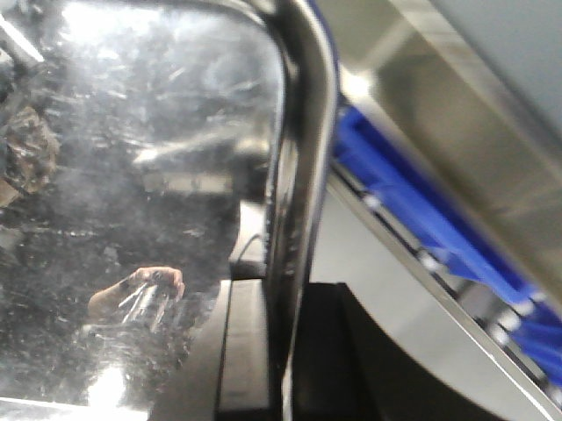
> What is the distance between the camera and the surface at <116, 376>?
Around 16.5 cm.
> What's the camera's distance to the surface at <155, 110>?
Around 13.2 cm.
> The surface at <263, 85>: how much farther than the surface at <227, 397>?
Around 5.2 cm.
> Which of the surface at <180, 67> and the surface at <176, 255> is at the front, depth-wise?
The surface at <180, 67>.
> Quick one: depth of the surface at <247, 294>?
Around 10.6 cm.
